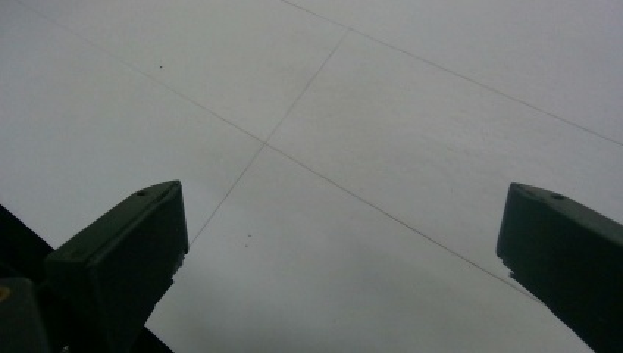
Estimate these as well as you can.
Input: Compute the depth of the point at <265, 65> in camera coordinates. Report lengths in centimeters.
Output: Depth: 19.9 centimeters.
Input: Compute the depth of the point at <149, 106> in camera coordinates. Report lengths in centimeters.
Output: Depth: 19.6 centimeters.
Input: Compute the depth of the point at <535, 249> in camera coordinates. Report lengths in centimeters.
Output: Depth: 7.7 centimeters.
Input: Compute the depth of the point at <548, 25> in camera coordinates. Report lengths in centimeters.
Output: Depth: 19.0 centimeters.
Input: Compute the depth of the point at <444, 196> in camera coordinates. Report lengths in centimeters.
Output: Depth: 16.2 centimeters.
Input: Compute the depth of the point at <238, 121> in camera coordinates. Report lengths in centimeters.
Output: Depth: 18.7 centimeters.
